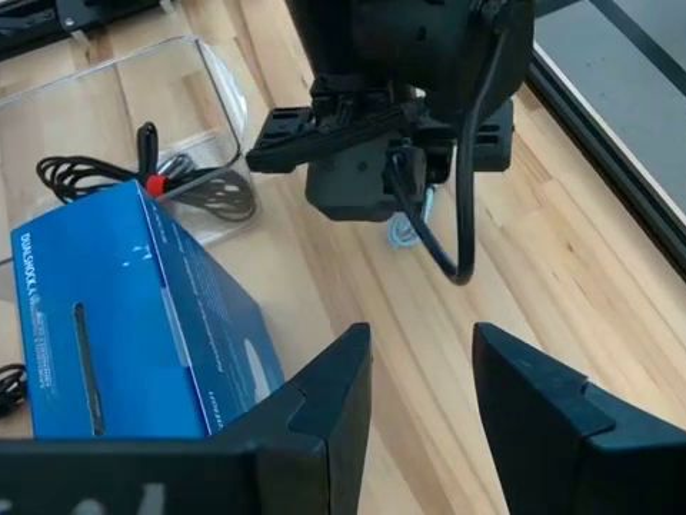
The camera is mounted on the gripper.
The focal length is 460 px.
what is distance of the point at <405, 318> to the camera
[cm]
37.2 centimeters
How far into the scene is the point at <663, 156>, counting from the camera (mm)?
1314 millimeters
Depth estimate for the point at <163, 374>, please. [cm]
18.9 centimeters
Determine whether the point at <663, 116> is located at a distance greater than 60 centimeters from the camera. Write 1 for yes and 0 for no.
1
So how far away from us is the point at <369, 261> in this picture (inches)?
15.7 inches
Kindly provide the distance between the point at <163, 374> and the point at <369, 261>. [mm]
233 millimeters
